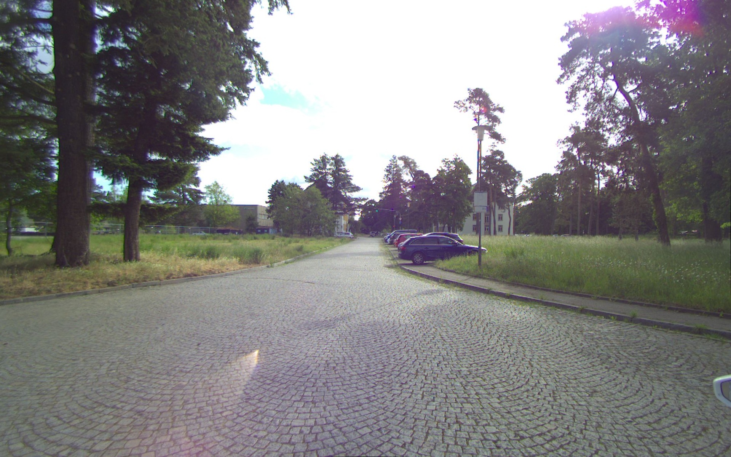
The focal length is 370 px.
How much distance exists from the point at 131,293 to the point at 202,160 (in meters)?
5.56

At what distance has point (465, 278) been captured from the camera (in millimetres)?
12506

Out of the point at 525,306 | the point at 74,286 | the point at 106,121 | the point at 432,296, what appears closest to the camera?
the point at 525,306

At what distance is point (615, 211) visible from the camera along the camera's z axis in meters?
30.7

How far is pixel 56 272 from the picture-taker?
10.0 m

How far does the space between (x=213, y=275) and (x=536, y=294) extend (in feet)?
34.8

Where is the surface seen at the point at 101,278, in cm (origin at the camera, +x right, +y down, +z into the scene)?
(-736, 124, 1032)

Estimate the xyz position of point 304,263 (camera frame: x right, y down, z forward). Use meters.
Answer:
(-3.05, 1.47, 17.84)

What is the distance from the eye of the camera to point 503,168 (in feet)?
247

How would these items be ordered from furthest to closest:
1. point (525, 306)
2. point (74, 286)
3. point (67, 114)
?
point (67, 114), point (74, 286), point (525, 306)

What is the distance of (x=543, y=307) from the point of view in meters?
8.15

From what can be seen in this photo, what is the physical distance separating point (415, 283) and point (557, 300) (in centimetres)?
397

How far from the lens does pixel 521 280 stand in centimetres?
1130

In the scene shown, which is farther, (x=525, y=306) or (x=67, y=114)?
(x=67, y=114)

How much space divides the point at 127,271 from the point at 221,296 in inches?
178

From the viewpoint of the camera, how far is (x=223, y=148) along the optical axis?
549 inches

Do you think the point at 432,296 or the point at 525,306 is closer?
the point at 525,306

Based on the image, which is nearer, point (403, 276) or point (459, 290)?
point (459, 290)

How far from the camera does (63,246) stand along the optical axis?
1074 centimetres

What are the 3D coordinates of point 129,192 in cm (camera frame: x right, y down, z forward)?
(-750, -118, 1178)

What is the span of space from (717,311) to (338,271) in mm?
10559

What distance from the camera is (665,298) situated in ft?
26.9

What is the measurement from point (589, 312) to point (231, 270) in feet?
39.3
